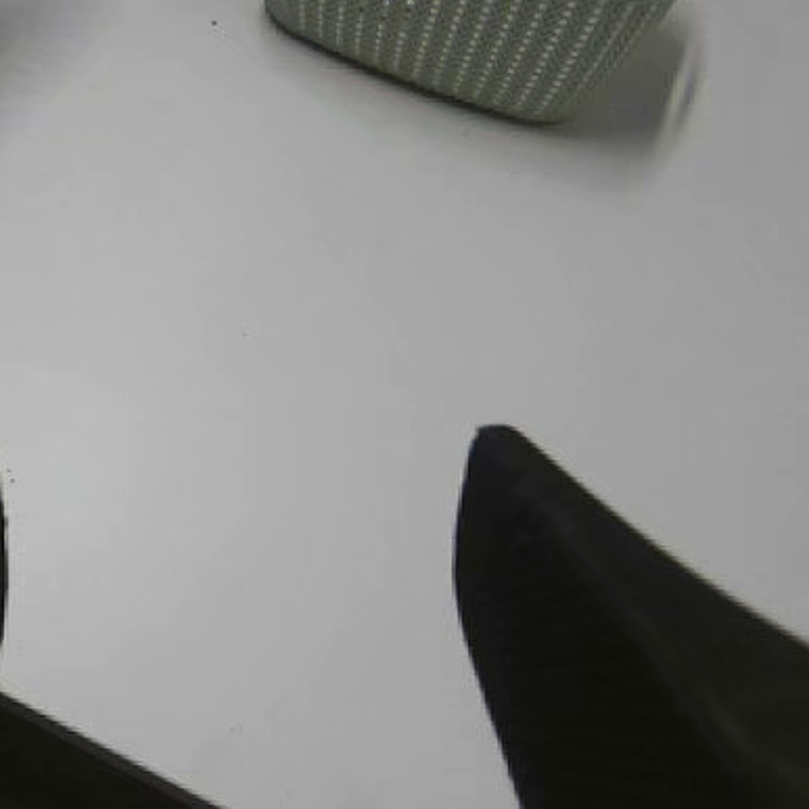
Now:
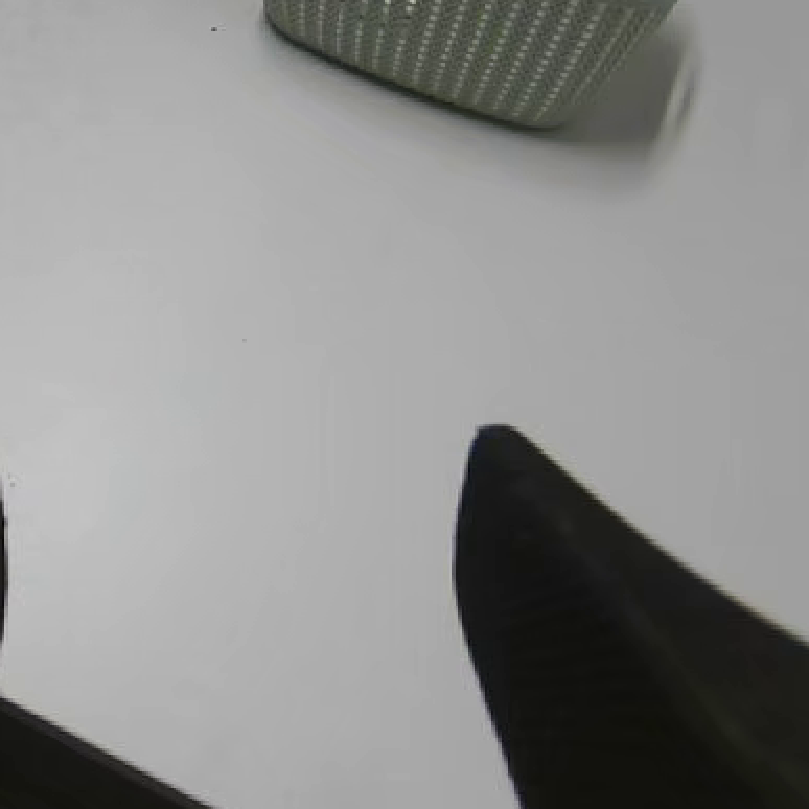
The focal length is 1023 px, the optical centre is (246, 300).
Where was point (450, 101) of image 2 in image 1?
[451, 95]
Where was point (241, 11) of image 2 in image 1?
[241, 4]
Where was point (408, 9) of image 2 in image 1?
[409, 2]
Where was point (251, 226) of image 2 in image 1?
[252, 221]
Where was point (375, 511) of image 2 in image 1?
[376, 507]
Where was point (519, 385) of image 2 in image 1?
[520, 381]
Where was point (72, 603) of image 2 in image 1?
[73, 599]
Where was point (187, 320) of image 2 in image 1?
[187, 316]
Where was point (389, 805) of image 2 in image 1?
[391, 802]
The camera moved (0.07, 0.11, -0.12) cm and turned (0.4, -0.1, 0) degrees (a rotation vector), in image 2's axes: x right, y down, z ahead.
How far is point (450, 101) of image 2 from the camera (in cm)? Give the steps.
In image 1: (451, 95)
Lens distortion: small
Without the rotation = (451, 95) rotated by (-0.4, 0.1, 0) degrees = (453, 102)
Parallax in x = 453 - 450 = 3 px, too small to triangulate
Depth: about 49.8 cm
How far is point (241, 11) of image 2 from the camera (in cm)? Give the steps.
In image 1: (241, 4)
Lens distortion: small
Without the rotation = (241, 4) rotated by (-0.4, 0.1, 0) degrees = (243, 12)
Parallax in x = 243 - 241 = 2 px, too small to triangulate
Depth: about 53.4 cm
